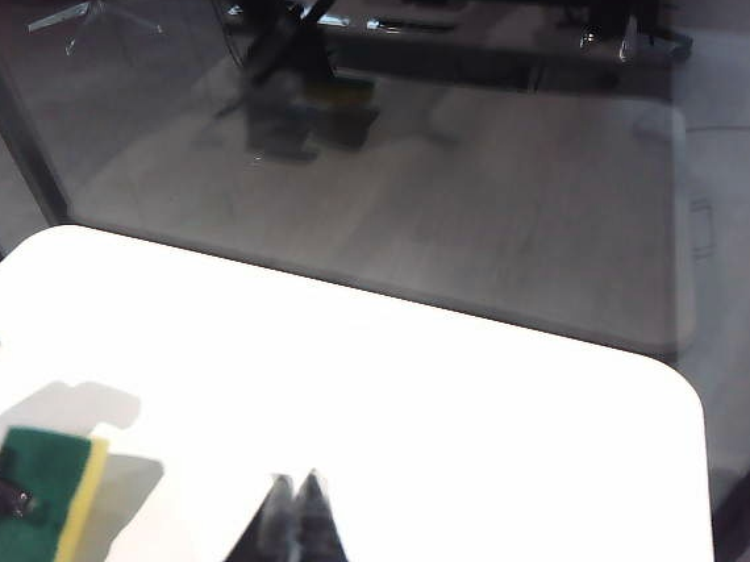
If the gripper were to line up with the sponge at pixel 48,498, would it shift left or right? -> Left.
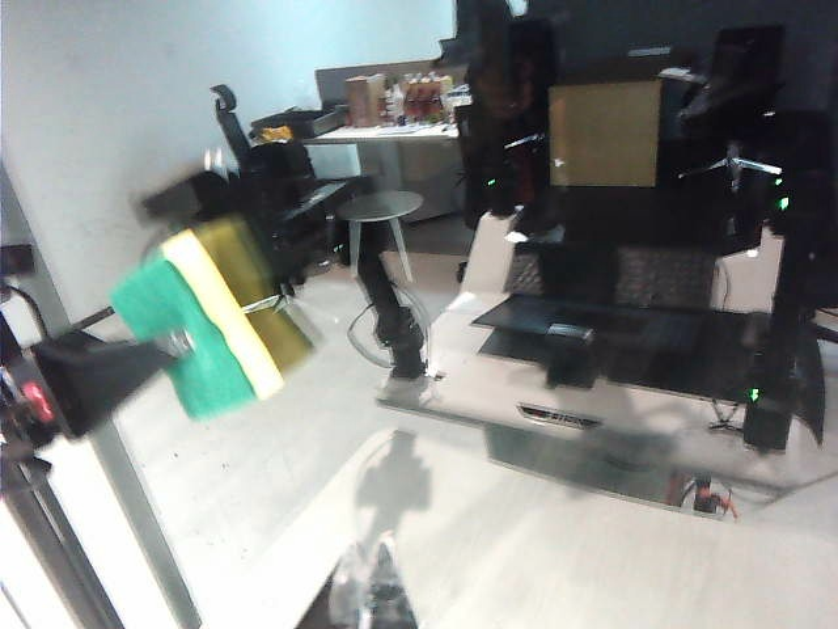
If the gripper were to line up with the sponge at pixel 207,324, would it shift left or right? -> Left.
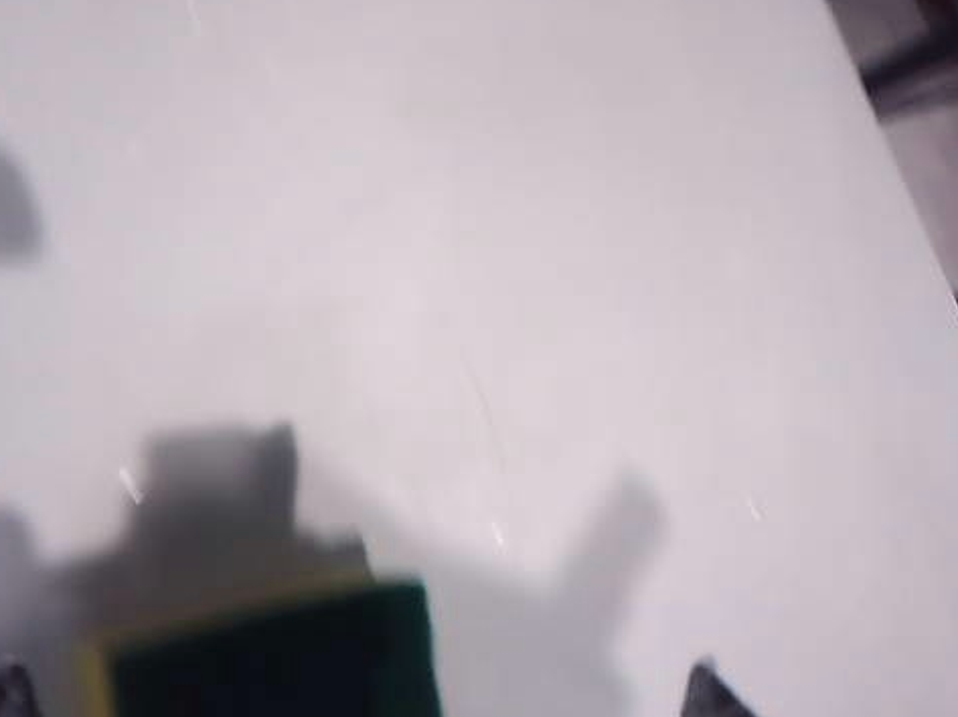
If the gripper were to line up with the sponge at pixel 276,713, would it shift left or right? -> Left.
